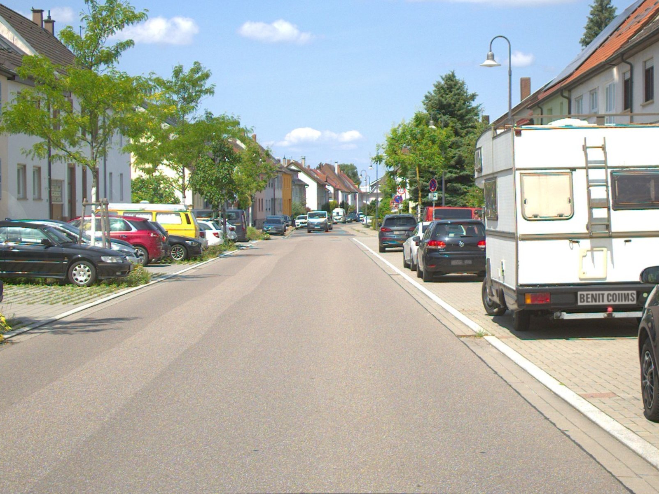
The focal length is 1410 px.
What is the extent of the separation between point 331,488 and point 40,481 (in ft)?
5.68

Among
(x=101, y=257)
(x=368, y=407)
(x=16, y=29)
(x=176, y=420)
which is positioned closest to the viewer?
(x=176, y=420)

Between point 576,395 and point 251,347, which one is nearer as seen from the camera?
point 576,395

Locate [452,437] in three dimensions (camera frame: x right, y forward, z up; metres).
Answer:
(0.86, 9.86, -1.32)

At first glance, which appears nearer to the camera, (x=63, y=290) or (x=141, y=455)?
(x=141, y=455)

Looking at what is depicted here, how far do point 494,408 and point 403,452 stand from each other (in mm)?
2520

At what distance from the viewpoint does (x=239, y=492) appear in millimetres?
7951

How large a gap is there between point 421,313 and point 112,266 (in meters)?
11.4

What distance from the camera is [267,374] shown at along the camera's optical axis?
542 inches

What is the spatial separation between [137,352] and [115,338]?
1.96 m

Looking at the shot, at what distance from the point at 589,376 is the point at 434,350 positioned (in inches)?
121

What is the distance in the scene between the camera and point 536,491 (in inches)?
312

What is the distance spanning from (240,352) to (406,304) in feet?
29.3

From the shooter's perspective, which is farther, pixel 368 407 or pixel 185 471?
pixel 368 407

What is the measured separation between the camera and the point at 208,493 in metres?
7.90

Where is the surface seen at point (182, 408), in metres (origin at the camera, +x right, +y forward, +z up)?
(-1.17, 11.24, -1.28)

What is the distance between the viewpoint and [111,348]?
1673 centimetres

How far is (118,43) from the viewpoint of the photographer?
111 feet

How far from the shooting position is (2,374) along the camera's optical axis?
559 inches

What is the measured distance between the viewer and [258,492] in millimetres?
7872

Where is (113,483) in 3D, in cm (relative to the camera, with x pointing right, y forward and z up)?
(-125, 818, -136)

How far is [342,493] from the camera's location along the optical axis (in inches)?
313

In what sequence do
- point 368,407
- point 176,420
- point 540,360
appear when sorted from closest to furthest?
point 176,420 < point 368,407 < point 540,360
